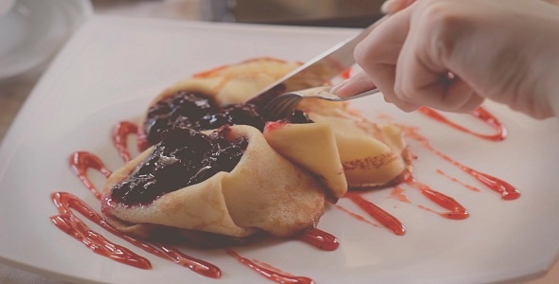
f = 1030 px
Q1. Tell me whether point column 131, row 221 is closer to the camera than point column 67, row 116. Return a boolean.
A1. true

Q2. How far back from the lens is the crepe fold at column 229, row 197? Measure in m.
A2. 0.495

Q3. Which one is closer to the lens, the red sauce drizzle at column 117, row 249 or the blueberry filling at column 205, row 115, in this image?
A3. red sauce drizzle

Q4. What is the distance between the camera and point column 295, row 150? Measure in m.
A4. 0.514

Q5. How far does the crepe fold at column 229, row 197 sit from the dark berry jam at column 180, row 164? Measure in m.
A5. 0.029

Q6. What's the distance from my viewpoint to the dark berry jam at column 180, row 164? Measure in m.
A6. 0.499

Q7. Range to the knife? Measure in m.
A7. 0.570

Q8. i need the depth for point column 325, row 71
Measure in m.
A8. 0.576

